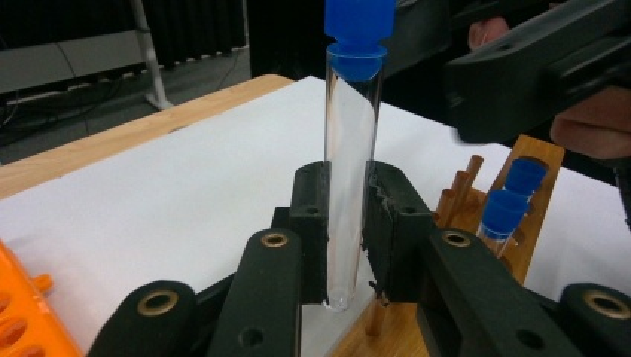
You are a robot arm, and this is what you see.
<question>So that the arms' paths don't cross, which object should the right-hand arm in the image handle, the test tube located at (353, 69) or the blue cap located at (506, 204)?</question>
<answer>The blue cap.</answer>
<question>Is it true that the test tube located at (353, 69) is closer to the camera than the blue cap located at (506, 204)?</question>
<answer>Yes.</answer>
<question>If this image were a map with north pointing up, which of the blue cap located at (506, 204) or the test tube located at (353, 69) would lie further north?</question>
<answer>The test tube.</answer>
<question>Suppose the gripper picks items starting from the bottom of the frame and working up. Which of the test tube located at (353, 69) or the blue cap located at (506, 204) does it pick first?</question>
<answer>The blue cap.</answer>
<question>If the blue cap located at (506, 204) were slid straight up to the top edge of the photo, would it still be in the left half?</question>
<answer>No.</answer>
